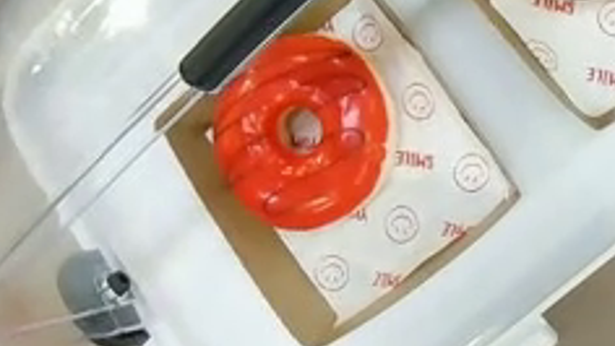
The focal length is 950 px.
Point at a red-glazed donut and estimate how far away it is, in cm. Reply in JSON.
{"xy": [300, 115], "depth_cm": 45.2}
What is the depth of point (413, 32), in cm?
45.8
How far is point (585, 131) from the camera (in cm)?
43.4
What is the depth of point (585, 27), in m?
0.428
